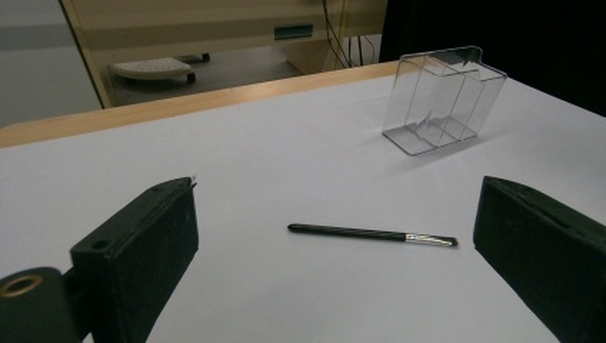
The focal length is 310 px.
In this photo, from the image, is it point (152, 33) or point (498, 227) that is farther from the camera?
point (152, 33)

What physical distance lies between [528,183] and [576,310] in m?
0.341

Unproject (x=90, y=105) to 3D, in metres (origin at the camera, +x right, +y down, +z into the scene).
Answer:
(-0.857, -0.267, 1.239)

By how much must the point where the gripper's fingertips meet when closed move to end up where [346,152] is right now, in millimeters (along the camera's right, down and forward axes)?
(41, -30, 253)

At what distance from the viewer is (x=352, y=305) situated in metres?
0.222

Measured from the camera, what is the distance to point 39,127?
0.398m

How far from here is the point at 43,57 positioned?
3.544ft

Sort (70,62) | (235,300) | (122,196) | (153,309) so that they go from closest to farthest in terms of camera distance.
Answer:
(153,309) → (235,300) → (122,196) → (70,62)

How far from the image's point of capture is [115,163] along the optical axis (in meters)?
0.325

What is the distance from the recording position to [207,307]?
21.3cm

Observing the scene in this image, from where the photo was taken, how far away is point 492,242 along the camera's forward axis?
0.088m

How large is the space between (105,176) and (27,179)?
0.227ft

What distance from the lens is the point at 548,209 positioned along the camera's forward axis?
72mm

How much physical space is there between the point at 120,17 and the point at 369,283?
1.355 metres

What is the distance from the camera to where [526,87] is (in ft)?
1.825

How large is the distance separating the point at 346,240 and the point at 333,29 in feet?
4.991

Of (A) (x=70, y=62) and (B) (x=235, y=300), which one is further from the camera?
(A) (x=70, y=62)

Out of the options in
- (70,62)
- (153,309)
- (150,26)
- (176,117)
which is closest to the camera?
(153,309)

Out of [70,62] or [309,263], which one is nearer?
[309,263]

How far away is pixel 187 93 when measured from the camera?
1700mm

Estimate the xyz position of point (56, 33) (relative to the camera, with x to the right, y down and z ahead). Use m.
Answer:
(-0.856, -0.477, 1.066)

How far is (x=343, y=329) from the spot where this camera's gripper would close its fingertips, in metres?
0.138

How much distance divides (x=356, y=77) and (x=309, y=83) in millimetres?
102

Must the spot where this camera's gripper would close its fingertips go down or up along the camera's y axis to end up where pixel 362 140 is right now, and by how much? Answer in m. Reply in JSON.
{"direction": "up", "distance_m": 0.046}

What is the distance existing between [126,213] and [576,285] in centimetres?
9.7

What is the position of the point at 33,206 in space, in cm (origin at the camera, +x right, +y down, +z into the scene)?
(-24.0, 3.1, 27.3)

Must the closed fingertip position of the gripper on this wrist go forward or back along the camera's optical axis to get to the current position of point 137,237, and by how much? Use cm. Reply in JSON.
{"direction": "back", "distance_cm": 5.0}
